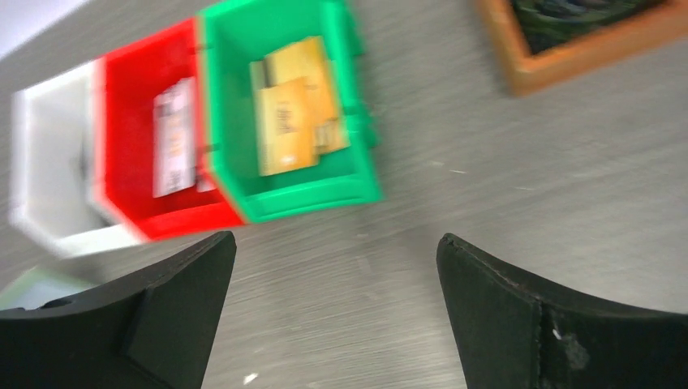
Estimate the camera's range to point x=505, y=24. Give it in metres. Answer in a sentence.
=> In camera coordinates, point x=505, y=24 has a depth of 0.238 metres.
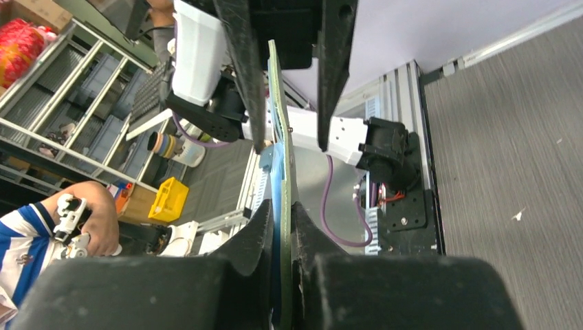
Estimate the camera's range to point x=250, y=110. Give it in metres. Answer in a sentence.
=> In camera coordinates, point x=250, y=110 has a depth of 0.182 metres.
